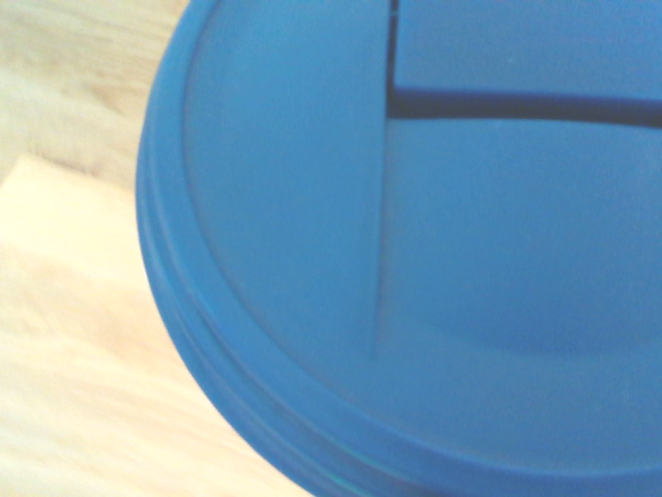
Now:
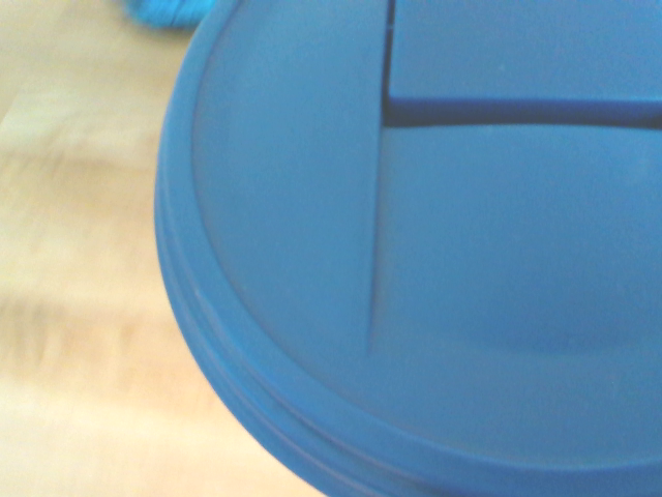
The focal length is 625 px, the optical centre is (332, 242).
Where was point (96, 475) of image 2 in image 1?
out of view
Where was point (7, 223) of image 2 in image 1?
out of view
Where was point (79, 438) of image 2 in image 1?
out of view
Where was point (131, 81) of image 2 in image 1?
out of view
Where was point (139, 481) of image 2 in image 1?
out of view
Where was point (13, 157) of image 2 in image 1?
out of view
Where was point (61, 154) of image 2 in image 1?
out of view
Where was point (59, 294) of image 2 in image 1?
out of view
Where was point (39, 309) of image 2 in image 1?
out of view
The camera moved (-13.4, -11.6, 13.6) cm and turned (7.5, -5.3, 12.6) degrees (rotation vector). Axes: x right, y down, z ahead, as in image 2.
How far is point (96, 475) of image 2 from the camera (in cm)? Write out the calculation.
Match in image 1: out of view, so can't triangulate
Depth by eye ~ 33.2 cm
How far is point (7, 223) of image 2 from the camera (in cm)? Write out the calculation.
Match in image 1: out of view, so can't triangulate
Depth by eye ~ 40.5 cm
